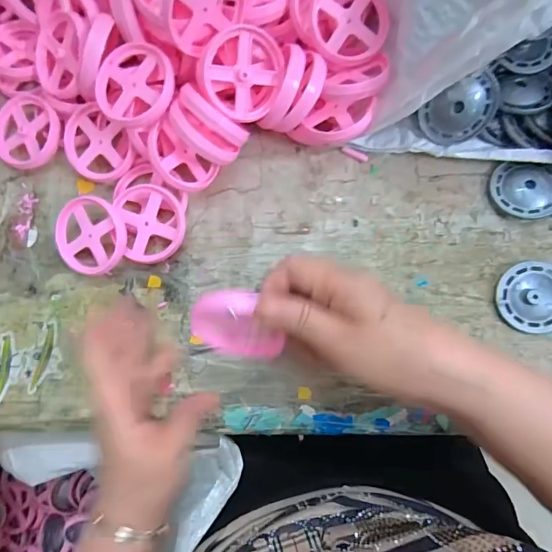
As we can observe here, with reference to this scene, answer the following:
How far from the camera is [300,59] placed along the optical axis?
351 millimetres

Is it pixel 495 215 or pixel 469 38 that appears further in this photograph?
pixel 495 215

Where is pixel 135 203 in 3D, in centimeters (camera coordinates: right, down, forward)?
(-12.5, -6.2, 37.1)

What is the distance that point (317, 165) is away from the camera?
1.292 feet

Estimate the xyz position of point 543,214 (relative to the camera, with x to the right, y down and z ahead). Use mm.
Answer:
(219, -48, 374)

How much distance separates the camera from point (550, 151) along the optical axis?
37.2 centimetres

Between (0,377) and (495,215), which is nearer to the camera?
(0,377)

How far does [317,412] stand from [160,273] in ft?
0.585

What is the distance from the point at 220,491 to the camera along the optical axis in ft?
1.122

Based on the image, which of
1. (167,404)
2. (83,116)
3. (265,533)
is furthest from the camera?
(83,116)

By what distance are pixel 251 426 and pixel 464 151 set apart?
0.967 ft

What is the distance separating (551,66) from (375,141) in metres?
0.157

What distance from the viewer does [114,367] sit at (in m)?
0.266

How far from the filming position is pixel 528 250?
376 millimetres

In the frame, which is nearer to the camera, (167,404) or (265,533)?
(265,533)

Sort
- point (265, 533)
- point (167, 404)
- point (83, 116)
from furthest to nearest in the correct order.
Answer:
point (83, 116) → point (167, 404) → point (265, 533)

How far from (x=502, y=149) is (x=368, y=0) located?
0.162m

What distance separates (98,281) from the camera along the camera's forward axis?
36.2 centimetres

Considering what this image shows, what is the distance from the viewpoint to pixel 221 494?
0.340 meters

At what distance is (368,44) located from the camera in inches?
14.67

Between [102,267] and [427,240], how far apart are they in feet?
0.910

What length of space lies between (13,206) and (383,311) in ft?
1.129

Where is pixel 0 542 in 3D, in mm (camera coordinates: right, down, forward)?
(-399, 386, 546)
